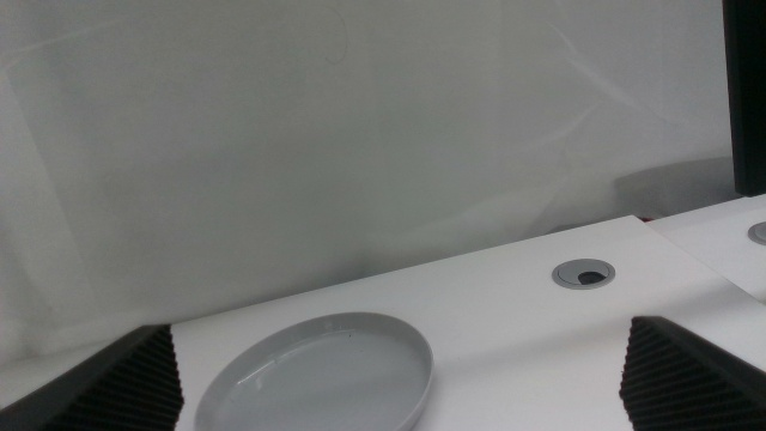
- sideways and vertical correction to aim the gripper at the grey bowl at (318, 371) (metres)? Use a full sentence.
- The planar move that aligns the end effector with the grey bowl at (318, 371) is 0.062 m left and 0.215 m down.
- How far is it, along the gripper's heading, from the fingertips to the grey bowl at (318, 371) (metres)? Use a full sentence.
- Counting only the direction the gripper points, the grey bowl at (318, 371) is ahead of the jaw tips by 0.286 m.
